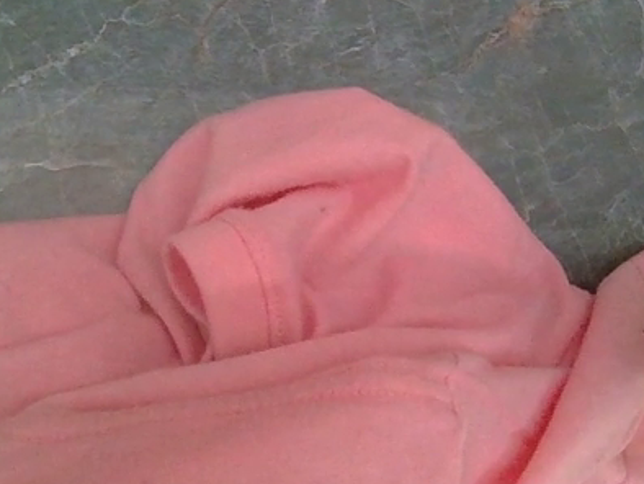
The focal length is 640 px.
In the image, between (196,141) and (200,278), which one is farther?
(196,141)

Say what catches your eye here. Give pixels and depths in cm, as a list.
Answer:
- t-shirt [306,314]: 19.2 cm

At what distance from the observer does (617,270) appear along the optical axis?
251 millimetres

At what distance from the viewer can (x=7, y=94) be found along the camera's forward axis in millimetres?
191

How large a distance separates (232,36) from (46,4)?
0.056 meters

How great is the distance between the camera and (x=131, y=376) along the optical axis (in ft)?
0.557

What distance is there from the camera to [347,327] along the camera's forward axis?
19.7 centimetres

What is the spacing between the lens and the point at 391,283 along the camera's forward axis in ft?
0.671

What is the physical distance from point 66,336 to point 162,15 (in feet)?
0.337

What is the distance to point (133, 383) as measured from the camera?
0.552ft

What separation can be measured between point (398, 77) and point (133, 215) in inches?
4.15

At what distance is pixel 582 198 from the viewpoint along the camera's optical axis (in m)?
0.263

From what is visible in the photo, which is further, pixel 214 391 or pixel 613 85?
pixel 613 85

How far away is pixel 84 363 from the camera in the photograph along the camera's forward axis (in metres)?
0.180

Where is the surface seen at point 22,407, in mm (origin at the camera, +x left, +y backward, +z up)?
(82, -173, -45)

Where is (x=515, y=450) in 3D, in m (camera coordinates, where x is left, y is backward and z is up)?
(-0.062, -0.199, -0.067)

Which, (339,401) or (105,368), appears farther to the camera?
(105,368)

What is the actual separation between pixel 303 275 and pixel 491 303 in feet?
0.227
